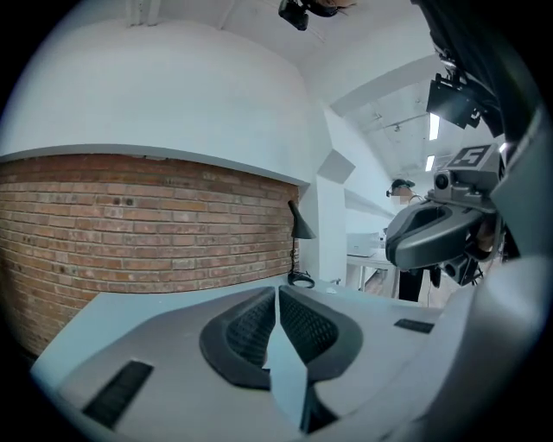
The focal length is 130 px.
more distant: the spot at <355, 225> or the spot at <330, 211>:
The spot at <355, 225>
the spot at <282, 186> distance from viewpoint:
0.925 meters
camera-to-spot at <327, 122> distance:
0.780 meters
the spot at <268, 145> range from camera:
0.709 meters
